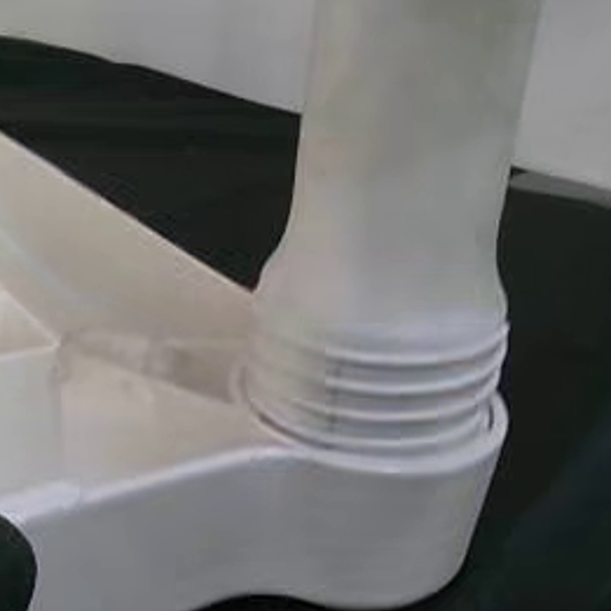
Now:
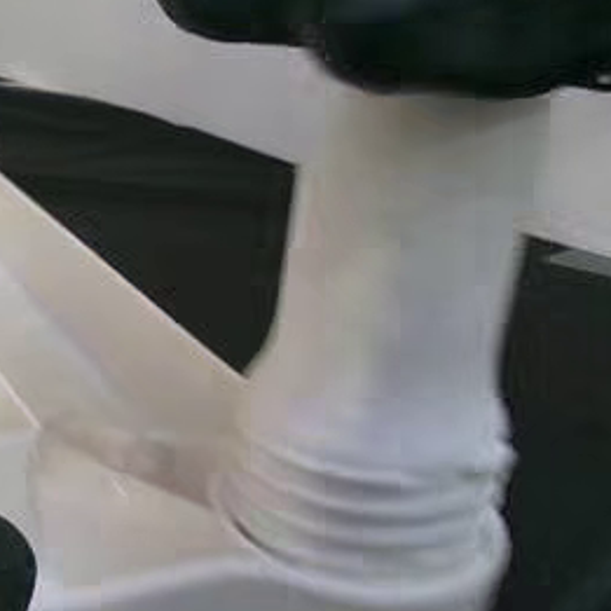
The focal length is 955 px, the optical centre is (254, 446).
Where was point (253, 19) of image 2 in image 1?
moved
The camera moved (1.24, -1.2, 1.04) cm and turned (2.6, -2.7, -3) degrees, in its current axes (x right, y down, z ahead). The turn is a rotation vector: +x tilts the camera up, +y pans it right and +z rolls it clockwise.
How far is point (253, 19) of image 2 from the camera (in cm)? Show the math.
Match in image 1: it moved, so can't triangulate
Depth ≈ 13.5 cm
